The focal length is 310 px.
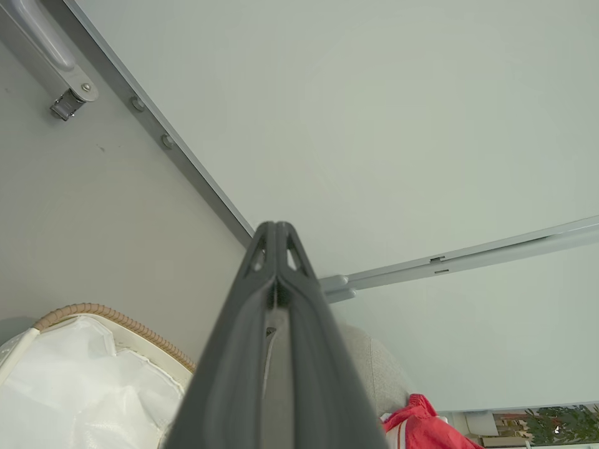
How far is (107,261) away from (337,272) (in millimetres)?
629

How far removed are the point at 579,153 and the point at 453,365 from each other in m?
0.86

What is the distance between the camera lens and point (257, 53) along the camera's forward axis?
1.930 feet

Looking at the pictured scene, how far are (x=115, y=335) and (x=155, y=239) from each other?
1.050ft

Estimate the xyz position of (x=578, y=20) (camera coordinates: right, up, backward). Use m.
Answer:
(0.461, 0.338, -0.527)

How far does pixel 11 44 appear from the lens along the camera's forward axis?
48.4cm

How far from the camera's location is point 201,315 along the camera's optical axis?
0.72m

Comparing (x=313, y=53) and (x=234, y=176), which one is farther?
(x=234, y=176)

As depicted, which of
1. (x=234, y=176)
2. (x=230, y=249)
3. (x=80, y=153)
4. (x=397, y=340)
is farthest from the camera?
(x=397, y=340)

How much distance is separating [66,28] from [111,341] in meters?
0.65

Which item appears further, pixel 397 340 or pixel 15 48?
pixel 397 340

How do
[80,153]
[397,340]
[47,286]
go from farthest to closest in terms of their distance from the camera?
1. [397,340]
2. [80,153]
3. [47,286]

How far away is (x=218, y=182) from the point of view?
0.77 meters

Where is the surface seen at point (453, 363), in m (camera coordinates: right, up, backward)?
(0.584, -0.529, -1.172)

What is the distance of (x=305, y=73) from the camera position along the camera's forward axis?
606 millimetres

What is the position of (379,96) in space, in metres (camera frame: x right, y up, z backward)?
(0.156, 0.252, -0.625)

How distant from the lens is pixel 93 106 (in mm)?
636

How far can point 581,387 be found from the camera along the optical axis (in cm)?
117.3

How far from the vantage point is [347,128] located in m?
0.67

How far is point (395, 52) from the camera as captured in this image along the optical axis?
0.58m

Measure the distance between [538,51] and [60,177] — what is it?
883 millimetres

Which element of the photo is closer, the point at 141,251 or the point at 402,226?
the point at 141,251

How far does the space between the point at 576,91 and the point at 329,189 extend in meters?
0.49
